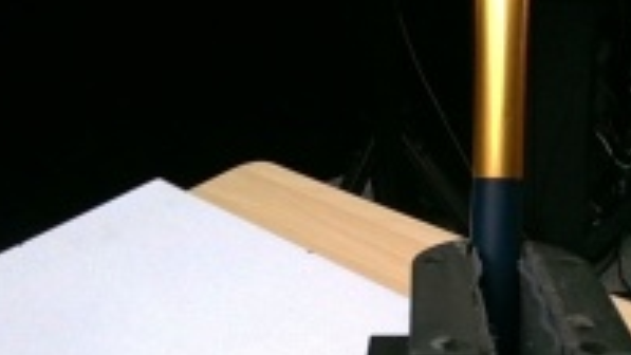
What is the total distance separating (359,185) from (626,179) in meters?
0.598

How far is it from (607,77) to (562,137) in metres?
0.178

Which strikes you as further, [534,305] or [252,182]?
[252,182]

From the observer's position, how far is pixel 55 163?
0.940 meters

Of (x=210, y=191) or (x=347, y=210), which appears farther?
(x=210, y=191)

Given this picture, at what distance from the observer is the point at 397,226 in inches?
21.16

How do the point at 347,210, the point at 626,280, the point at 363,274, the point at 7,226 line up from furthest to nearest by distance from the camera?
1. the point at 626,280
2. the point at 7,226
3. the point at 347,210
4. the point at 363,274

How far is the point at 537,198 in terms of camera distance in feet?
4.740

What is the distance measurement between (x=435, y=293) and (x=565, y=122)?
4.486 ft

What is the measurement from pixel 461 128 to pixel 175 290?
1.063 m

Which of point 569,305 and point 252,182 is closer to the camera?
point 569,305

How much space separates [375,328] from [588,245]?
1174mm

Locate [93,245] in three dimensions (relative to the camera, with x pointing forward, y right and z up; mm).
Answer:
(551, -164, -53)

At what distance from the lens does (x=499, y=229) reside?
8.6 centimetres

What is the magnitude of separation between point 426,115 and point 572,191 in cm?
34.8

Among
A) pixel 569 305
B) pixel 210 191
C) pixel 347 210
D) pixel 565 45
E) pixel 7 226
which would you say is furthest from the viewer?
pixel 565 45

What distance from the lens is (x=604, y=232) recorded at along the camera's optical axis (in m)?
1.439

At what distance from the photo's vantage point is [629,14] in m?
1.451

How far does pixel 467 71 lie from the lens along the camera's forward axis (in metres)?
1.400

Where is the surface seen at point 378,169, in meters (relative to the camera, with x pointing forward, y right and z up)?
(1.459, 0.138, 0.015)

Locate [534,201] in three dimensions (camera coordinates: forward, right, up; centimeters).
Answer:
(145.3, 47.7, -5.0)

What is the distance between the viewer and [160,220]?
0.566 meters

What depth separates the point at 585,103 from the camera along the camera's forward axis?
131.3 cm
